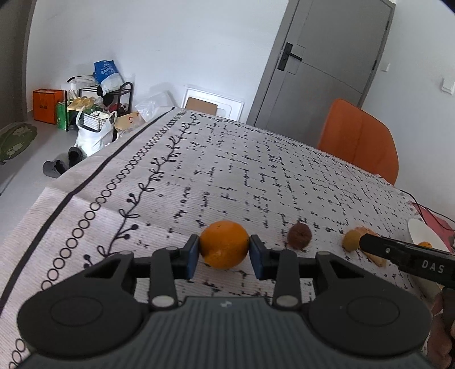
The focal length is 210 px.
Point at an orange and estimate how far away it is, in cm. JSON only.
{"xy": [225, 241], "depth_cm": 13.6}
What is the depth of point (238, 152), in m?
0.337
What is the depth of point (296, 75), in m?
1.396
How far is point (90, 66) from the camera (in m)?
1.387
